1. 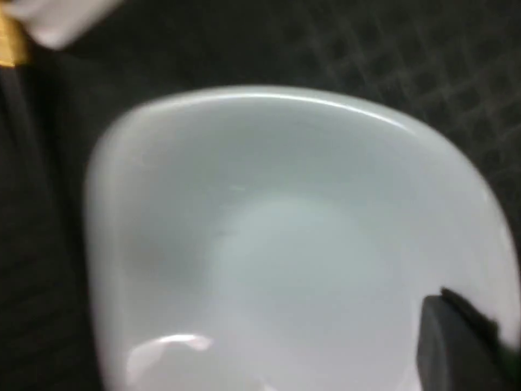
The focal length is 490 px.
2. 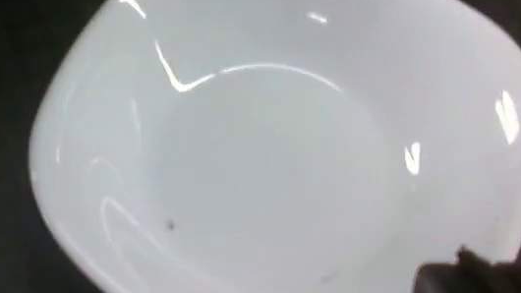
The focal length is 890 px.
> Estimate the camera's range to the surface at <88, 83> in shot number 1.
Approximately 0.150 meters
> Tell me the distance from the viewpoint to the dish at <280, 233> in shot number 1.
Approximately 0.155 meters
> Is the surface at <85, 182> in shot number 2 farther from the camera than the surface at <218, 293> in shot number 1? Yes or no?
Yes
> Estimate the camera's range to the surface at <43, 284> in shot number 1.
Approximately 0.161 meters
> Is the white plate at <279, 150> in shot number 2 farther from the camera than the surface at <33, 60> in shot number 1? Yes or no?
Yes
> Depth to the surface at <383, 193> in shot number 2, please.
Approximately 0.272 meters
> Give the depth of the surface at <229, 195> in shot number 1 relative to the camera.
Approximately 0.153 meters
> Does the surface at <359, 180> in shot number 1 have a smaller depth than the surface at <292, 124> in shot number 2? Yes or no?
Yes
